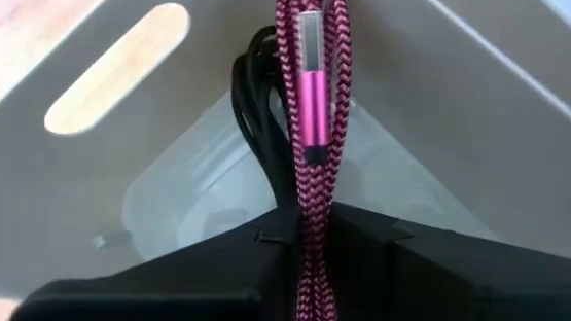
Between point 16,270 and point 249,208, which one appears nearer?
point 16,270

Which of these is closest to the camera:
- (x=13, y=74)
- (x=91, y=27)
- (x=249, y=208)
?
(x=91, y=27)

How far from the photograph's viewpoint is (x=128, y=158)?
0.490ft

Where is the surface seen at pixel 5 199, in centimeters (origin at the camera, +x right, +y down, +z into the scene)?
(-9.0, 1.2, 10.4)

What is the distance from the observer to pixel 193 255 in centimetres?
5.5

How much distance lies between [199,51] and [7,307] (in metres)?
0.17

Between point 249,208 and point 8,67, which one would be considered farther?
point 8,67

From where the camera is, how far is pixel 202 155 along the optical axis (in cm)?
16.8

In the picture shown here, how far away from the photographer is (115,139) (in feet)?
0.43

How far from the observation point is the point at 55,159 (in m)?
0.11

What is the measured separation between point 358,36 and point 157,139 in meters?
0.10

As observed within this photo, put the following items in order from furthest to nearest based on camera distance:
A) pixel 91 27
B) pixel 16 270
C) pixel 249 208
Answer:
pixel 249 208 > pixel 16 270 > pixel 91 27

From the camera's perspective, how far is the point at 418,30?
0.331ft

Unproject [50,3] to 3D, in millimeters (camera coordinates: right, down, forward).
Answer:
(-137, -91, 187)

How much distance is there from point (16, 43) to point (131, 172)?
11.3cm

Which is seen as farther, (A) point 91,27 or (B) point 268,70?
(B) point 268,70

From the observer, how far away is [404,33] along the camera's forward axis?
0.346ft

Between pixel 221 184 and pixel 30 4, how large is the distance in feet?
0.52

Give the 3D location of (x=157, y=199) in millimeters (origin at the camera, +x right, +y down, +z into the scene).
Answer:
(-65, 20, 167)

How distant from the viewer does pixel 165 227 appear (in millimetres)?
165

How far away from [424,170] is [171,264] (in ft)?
0.45

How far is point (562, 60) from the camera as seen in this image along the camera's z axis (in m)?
0.12

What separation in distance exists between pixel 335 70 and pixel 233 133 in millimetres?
82
